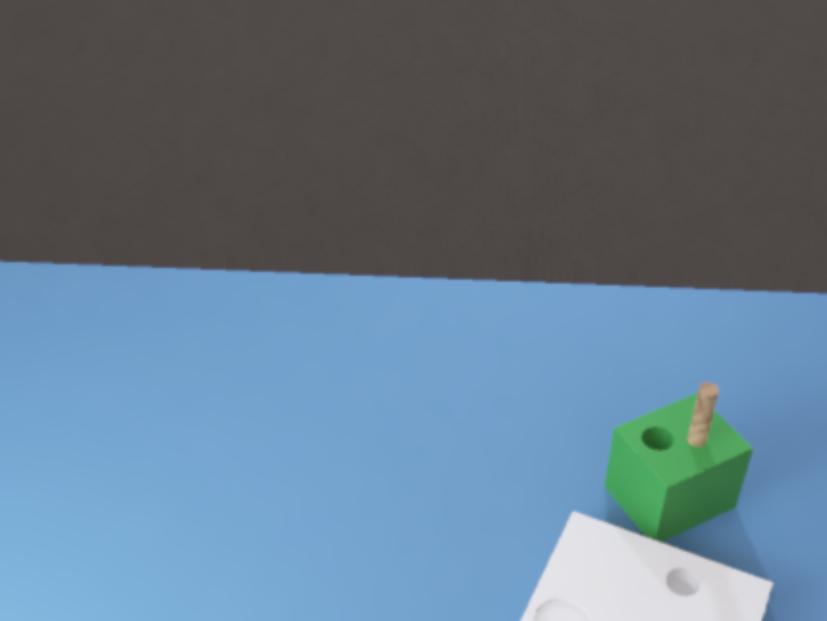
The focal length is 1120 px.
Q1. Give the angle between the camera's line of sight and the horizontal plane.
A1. ~42°

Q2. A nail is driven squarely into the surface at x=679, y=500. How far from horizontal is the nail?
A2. ~0°

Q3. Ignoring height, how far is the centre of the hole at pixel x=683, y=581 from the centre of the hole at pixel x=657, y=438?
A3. ~7.8 cm

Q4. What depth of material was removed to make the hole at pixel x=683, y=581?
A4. ~1.3 cm

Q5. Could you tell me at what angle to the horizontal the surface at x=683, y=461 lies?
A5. ~0°

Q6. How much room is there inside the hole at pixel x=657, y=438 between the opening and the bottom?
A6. ~1.7 cm

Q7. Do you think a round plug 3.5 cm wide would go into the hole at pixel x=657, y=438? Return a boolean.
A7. false

